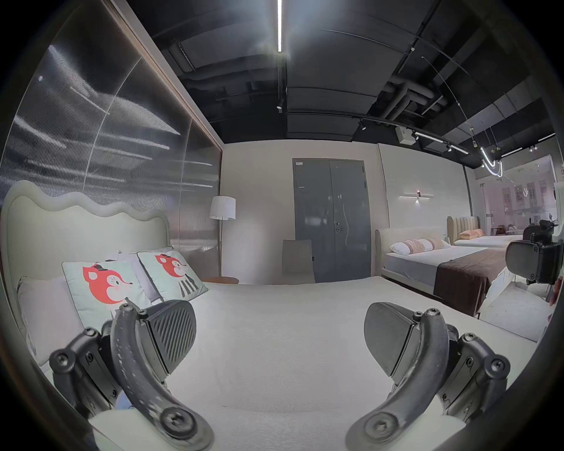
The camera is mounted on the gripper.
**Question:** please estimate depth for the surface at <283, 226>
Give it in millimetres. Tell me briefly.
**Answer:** From the lens, the surface at <283, 226> is about 2894mm away.

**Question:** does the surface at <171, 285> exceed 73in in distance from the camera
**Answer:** no

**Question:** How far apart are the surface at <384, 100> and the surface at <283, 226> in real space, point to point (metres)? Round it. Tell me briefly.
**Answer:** The Euclidean distance from the surface at <384, 100> to the surface at <283, 226> measures 3.47m.

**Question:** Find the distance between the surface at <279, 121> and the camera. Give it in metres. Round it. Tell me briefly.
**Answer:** From where the picture was taken, the surface at <279, 121> is about 3.04m away.

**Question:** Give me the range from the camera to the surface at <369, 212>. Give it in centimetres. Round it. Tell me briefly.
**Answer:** In camera coordinates, the surface at <369, 212> has a depth of 291cm.

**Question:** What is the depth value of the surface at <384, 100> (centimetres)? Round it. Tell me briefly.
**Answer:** The estimated depth of the surface at <384, 100> from the camera is 245cm.

